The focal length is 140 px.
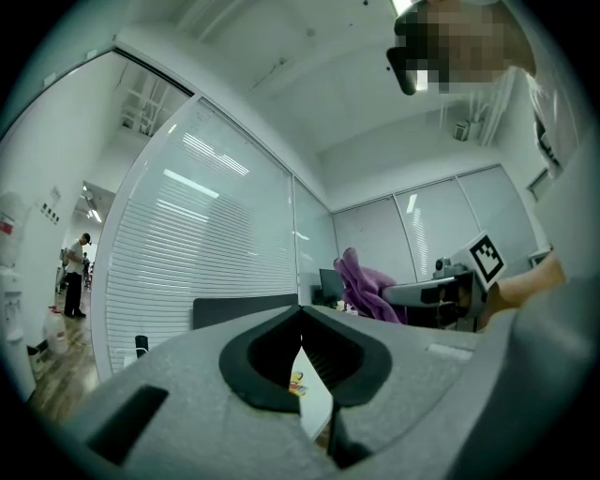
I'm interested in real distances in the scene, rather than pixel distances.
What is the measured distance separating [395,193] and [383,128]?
5.326 feet

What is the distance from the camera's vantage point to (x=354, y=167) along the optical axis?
2.650m

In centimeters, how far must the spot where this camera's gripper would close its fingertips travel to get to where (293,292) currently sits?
118.5

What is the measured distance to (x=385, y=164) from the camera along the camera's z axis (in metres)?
2.308

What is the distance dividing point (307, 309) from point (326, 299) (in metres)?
1.394

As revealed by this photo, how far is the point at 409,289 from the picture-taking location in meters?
0.149

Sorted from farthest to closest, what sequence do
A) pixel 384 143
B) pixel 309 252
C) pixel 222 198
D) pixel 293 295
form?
pixel 384 143, pixel 309 252, pixel 293 295, pixel 222 198

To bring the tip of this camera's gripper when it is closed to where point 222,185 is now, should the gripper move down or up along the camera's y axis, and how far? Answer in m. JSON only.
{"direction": "up", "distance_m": 0.406}

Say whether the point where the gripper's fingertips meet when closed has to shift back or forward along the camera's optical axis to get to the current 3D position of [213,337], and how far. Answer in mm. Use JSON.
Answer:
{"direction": "back", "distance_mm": 58}

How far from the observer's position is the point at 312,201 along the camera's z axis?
2.134m

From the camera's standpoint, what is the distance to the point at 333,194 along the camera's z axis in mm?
2821

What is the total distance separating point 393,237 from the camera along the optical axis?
6.999 feet

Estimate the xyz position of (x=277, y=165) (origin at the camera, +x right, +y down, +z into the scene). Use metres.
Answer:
(-0.262, -0.848, 1.539)

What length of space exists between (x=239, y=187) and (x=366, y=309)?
3.543ft

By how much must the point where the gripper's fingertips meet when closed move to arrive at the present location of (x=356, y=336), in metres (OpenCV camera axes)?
(0.019, -0.006, -0.053)

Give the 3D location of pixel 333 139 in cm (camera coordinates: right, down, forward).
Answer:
(73.1, -219.4, 272.9)

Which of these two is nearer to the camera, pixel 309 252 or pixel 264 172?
pixel 264 172

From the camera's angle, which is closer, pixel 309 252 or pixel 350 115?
pixel 309 252

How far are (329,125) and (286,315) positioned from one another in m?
3.315

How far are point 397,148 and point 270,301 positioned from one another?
333.0 centimetres

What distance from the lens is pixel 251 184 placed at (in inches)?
43.15

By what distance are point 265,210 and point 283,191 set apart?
44.3 centimetres

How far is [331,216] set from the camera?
278.4cm

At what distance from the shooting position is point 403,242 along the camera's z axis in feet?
6.635

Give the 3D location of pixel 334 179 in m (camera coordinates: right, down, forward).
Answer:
(0.727, -1.253, 2.866)

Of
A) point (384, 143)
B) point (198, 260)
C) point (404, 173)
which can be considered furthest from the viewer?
point (384, 143)

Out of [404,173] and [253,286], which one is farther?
[404,173]
